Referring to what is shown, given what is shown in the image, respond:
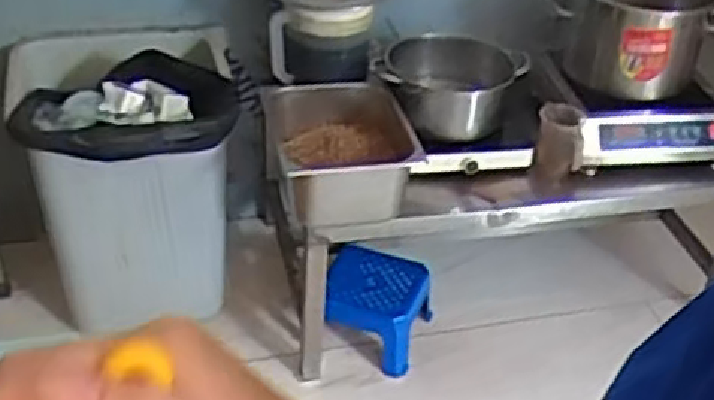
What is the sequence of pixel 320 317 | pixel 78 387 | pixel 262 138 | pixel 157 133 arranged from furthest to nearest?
pixel 262 138, pixel 320 317, pixel 157 133, pixel 78 387

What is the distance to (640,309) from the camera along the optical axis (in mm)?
2081

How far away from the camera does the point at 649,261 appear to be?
2147 millimetres

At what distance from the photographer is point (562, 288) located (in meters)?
2.088

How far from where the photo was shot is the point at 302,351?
1.837 meters

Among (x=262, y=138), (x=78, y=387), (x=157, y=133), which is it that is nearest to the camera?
(x=78, y=387)

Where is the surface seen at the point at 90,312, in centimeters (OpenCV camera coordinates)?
(-53.4, 22.6, 184.1)

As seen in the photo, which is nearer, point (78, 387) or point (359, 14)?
point (78, 387)

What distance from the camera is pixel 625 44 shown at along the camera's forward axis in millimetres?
1836

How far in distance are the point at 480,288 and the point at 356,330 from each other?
1.158 feet

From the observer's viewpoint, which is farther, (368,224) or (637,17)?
(637,17)

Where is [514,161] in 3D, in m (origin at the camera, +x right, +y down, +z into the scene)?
(0.322, -0.078, 1.836)

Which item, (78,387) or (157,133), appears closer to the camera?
(78,387)

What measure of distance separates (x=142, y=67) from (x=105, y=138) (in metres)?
0.221

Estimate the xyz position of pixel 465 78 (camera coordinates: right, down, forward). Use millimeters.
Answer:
(227, -255, 1895)

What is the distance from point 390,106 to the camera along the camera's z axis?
1.824 meters

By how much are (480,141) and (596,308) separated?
0.538m

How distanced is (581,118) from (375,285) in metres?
0.551

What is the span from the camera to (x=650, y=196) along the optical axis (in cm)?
183.6

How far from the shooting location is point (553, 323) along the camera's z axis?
2.013m

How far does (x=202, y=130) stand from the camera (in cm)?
167.0

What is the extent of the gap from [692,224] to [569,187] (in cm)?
28.5

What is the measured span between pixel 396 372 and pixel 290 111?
575 mm
